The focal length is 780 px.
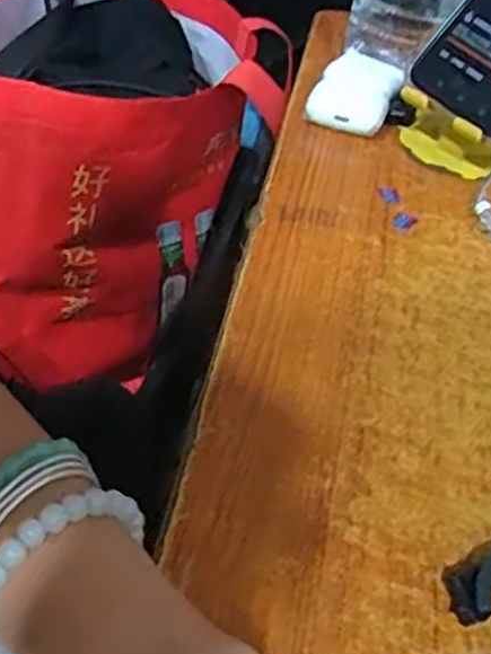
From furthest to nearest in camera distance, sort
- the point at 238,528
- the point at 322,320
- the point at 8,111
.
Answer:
the point at 8,111 → the point at 322,320 → the point at 238,528

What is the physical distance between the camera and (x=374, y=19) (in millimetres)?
568

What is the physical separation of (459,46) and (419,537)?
1.028 feet

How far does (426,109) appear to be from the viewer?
49.1 centimetres

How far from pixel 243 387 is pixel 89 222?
306mm

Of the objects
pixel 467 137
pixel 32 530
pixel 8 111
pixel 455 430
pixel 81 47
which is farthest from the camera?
pixel 81 47

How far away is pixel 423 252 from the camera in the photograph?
1.408 ft

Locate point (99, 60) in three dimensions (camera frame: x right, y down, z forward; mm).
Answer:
(-126, -232, 660)

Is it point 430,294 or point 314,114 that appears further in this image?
point 314,114

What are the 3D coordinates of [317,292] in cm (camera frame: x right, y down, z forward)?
(3.5, -1.7, 39.1)

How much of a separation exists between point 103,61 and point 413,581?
0.534 meters

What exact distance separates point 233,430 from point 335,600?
0.077 metres

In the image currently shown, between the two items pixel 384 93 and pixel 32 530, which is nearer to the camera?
pixel 32 530

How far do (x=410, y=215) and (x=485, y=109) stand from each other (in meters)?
0.077

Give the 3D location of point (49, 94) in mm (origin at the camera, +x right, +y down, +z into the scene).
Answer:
(-135, -160, 519)

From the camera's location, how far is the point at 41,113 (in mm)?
530

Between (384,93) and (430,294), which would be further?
(384,93)

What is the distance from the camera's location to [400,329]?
378 mm

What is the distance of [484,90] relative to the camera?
18.45 inches

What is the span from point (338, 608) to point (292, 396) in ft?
0.313

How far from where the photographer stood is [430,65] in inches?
19.56

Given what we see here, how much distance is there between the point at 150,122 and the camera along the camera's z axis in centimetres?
55.5

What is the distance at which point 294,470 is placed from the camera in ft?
1.005
